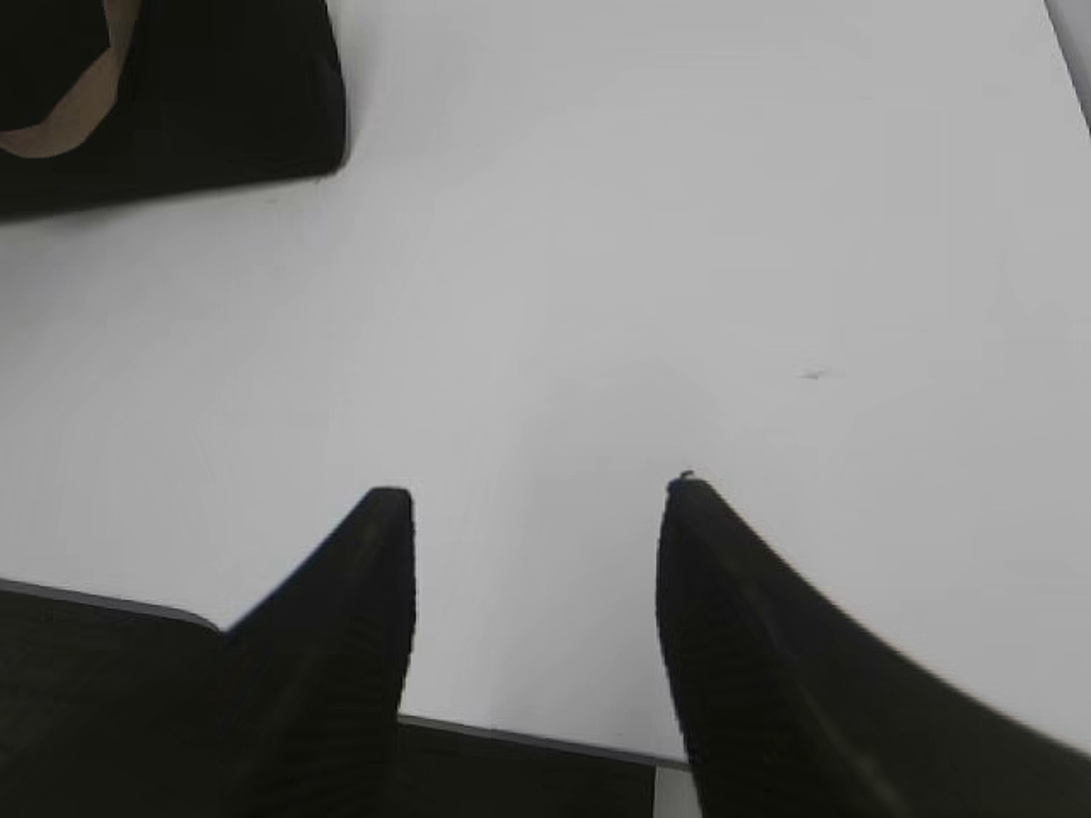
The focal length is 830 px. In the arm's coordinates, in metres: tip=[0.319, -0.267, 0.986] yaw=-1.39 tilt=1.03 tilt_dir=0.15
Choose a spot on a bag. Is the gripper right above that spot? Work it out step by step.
Bag: at (169, 86)
Going straight down, the gripper lands at: (507, 784)
Error right in the image ~ -0.152 m
Error up in the image ~ 0.270 m
Image right, in the arm's axes = (cos(yaw), sin(yaw)) = (cos(-1.39), sin(-1.39)) = (0.180, -0.984)
Image up, in the arm's axes = (-sin(yaw), cos(yaw)) = (0.984, 0.180)
Move = error right * image right + error up * image up = -0.152 * (0.180, -0.984) + 0.270 * (0.984, 0.180) = (0.238, 0.198) m
Goal = tip + move = (0.319, -0.267) + (0.238, 0.198) = (0.557, -0.069) m
Length of the move = sqrt(0.238**2 + 0.198**2) = 0.310 m
Lined up (within 0.02 m)? 0.310 >= 0.02, so no
